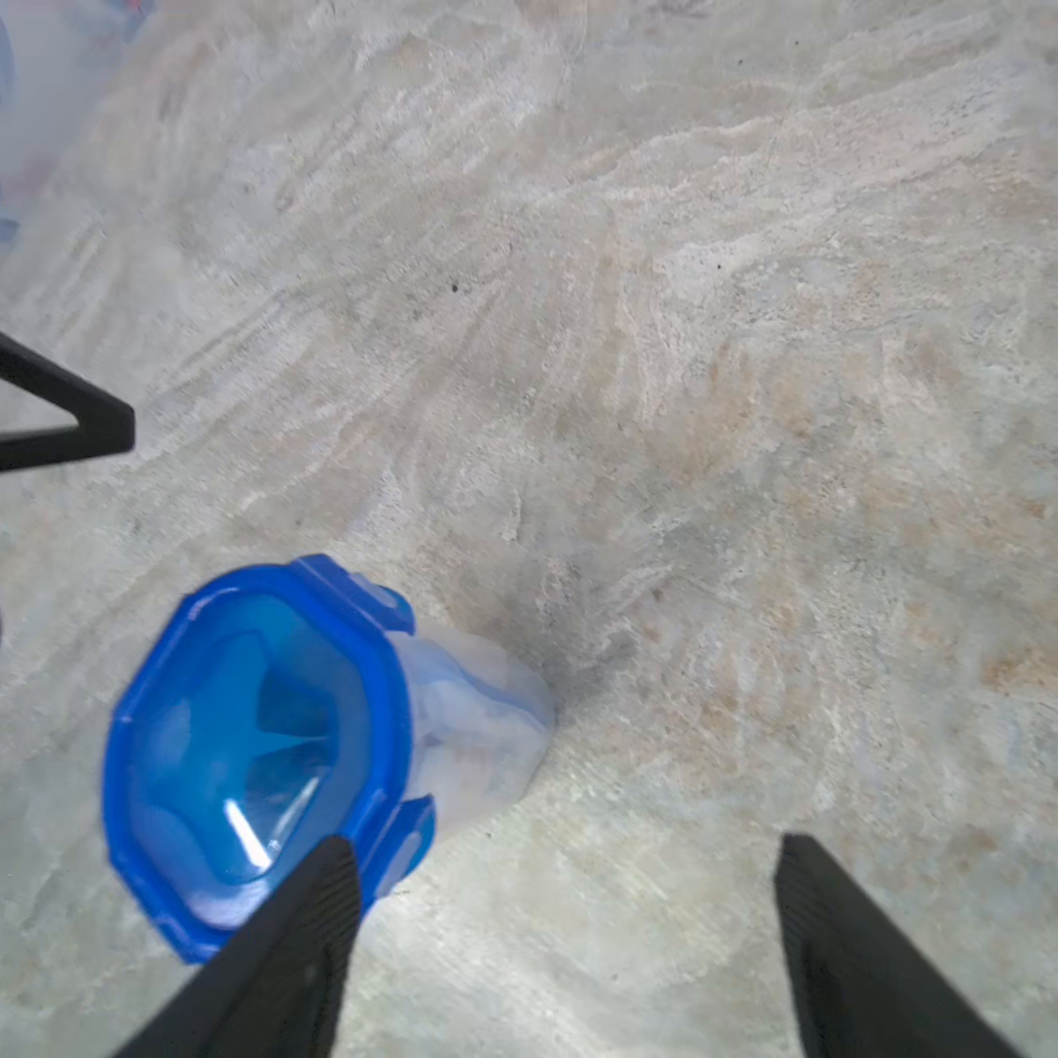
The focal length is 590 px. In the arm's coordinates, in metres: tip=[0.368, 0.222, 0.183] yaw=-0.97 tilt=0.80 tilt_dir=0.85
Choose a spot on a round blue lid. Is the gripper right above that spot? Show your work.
Round blue lid: pixel (258, 733)
Spot straight below the gripper: (678, 780)
Gap right in the picture ≈ -0.095 m
Gap up in the picture ≈ 0.018 m
Picture right, in the arm's axes = (cos(yaw), sin(yaw)) = (cos(-0.97), sin(-0.97)) = (0.565, -0.825)
Picture up, in the arm's axes = (-sin(yaw), cos(yaw)) = (0.825, 0.565)
Move = gap right × picture right + gap up × picture up = -0.095 × (0.565, -0.825) + 0.018 × (0.825, 0.565) = (-0.039, 0.089) m
Goal = tip + move = (0.368, 0.222) + (-0.039, 0.089) = (0.329, 0.311) m
Length of the move = √((-0.039)² + 0.089²) = 0.097 m
Lined up (within 0.02 m)? 0.097 ≥ 0.02, so no
